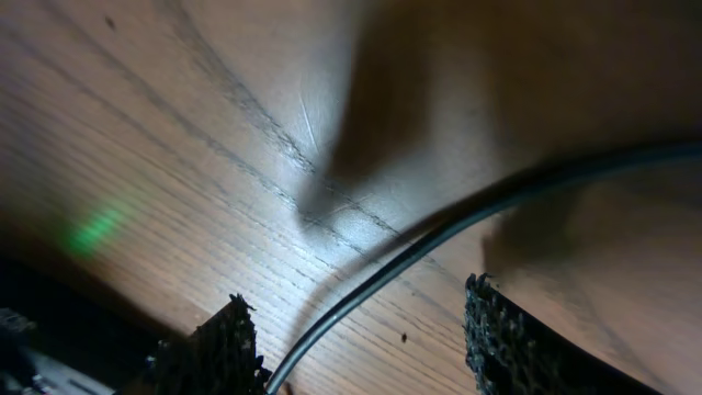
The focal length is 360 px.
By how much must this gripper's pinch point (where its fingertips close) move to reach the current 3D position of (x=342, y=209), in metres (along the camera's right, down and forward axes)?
(-0.001, -0.031, 0.011)

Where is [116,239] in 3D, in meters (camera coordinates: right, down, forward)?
(-0.094, 0.018, 0.145)

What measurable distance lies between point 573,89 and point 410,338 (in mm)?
95

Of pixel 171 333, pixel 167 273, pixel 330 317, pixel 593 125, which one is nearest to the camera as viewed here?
pixel 593 125

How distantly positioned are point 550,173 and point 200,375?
3.48 inches

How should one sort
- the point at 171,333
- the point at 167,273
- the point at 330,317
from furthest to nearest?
the point at 171,333 → the point at 167,273 → the point at 330,317

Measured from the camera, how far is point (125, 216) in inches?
5.33

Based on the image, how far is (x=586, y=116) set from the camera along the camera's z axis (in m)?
0.076

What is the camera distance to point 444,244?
0.337 ft

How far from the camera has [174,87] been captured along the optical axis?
100 millimetres

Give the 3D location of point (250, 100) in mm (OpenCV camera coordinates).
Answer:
(-26, -26, 95)

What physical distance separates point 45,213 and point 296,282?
0.372 ft

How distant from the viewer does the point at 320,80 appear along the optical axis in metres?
0.087

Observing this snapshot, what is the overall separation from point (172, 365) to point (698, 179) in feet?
0.372

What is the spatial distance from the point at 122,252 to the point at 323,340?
0.301ft

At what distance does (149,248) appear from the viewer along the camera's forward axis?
14.2 centimetres

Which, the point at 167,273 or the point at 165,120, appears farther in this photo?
the point at 167,273

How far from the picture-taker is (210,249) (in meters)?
0.132

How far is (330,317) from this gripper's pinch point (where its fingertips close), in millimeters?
32

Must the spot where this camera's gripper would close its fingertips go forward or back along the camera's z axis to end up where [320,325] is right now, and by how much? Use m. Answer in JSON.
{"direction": "forward", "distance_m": 0.033}

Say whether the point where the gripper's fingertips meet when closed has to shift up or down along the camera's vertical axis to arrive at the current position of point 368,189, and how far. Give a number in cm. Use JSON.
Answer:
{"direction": "up", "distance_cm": 3.7}

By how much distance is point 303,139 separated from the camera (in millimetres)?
97

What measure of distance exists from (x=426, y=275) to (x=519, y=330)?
0.139 feet

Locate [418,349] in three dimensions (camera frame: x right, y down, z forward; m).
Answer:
(0.026, 0.056, 0.130)

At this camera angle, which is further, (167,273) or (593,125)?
(167,273)

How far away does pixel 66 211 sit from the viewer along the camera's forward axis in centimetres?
14.4
